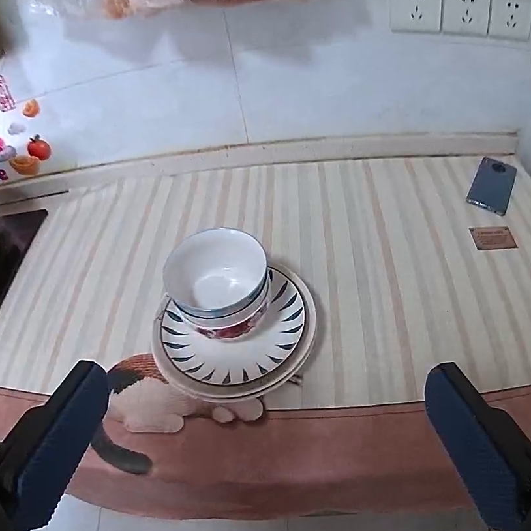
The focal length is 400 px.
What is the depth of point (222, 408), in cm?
44.5
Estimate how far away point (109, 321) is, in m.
0.552
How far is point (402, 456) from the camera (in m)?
0.378
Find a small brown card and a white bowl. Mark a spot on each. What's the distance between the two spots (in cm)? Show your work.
Small brown card: pixel (487, 237), depth ~ 57.0 cm
White bowl: pixel (215, 272), depth ~ 48.6 cm
Gap across the image ~ 41.4 cm
Depth gap = 57.0 - 48.6 = 8.4 cm
Straight-line distance = sqrt(gap across the image**2 + depth gap**2) = sqrt(41.4**2 + 8.4**2) = 42.2 cm
